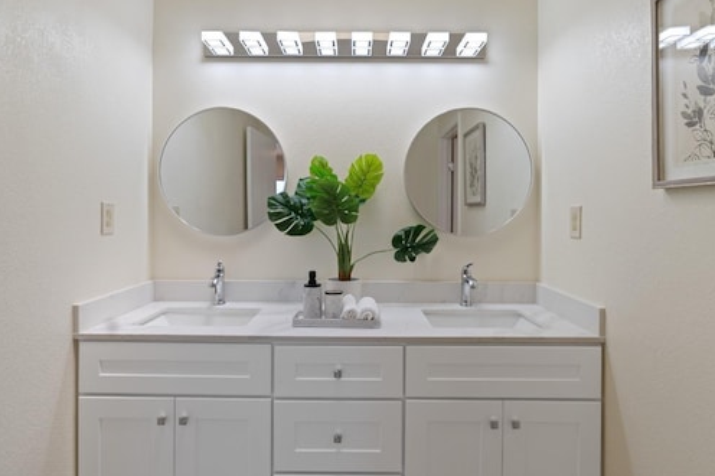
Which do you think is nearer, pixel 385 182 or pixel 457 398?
pixel 457 398

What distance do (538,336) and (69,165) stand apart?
1.62 m

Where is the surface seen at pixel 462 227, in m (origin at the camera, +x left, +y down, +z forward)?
(-0.47, -0.05, 2.17)

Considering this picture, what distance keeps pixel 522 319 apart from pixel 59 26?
1970 millimetres

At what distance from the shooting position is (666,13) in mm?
1198

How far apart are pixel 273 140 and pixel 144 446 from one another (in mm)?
1294

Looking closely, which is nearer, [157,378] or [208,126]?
[157,378]

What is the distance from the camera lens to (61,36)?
1.45 meters

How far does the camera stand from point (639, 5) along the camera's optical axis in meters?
1.34

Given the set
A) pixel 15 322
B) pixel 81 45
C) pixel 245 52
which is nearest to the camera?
pixel 15 322

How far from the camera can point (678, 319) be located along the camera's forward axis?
1201 millimetres

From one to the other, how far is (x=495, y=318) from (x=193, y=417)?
1243 mm

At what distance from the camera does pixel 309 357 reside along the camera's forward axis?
164 cm

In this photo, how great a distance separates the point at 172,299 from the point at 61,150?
0.90m

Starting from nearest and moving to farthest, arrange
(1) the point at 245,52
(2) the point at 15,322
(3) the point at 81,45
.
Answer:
1. (2) the point at 15,322
2. (3) the point at 81,45
3. (1) the point at 245,52

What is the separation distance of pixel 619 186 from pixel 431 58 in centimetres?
104

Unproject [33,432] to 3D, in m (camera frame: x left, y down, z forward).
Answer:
(0.93, 0.55, 1.40)

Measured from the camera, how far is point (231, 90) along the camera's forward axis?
2166mm

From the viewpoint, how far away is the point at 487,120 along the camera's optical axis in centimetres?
216

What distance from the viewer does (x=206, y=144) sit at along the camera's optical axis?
2163 mm

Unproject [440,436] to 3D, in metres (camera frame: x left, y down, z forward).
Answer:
(-0.27, 0.65, 1.64)

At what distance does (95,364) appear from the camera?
5.33 ft
